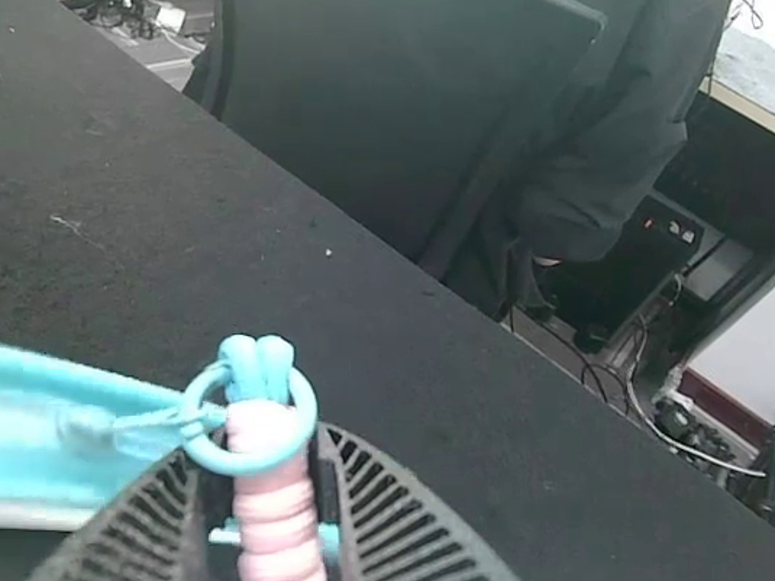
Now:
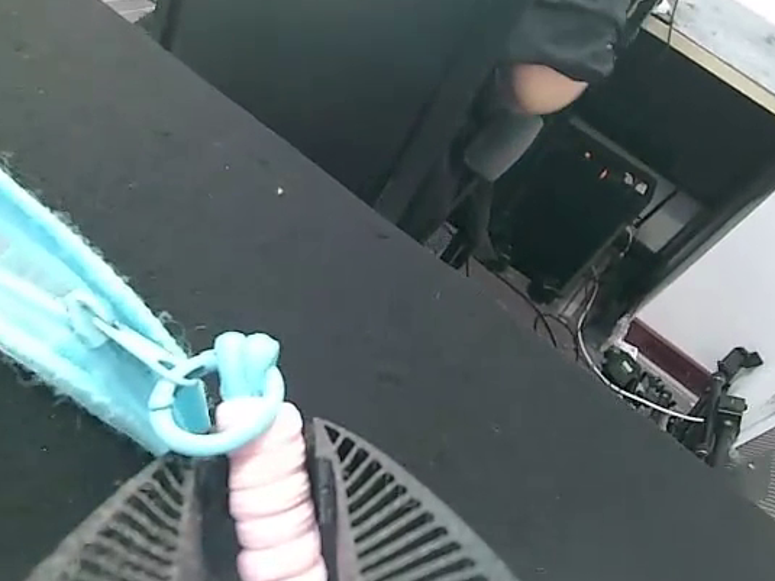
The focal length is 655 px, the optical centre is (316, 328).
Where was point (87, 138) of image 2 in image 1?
[149, 206]
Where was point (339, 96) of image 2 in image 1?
[382, 157]
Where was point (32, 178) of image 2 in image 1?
[99, 246]
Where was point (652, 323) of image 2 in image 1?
[706, 373]
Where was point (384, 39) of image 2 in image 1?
[426, 103]
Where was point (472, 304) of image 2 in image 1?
[520, 360]
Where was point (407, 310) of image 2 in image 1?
[455, 367]
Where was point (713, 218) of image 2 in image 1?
[765, 265]
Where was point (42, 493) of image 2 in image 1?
hidden
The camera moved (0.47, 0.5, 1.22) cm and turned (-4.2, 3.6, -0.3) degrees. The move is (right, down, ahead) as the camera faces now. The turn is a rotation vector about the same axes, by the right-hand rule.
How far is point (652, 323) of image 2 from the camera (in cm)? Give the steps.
Match in image 1: (706, 373)
Lens distortion: small
Corrected for the turn = (706, 373) rotated by (4.2, -3.6, 0.3) degrees = (651, 326)
Parallax in y = 326 - 323 = 3 px, too small to triangulate
Estimated depth: about 155.9 cm
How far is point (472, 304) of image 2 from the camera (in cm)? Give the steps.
Match in image 1: (520, 360)
Lens distortion: small
Corrected for the turn = (520, 360) rotated by (4.2, -3.6, 0.3) degrees = (475, 313)
Parallax in y = 313 - 304 = 9 px, too small to triangulate
Estimated depth: about 43.1 cm
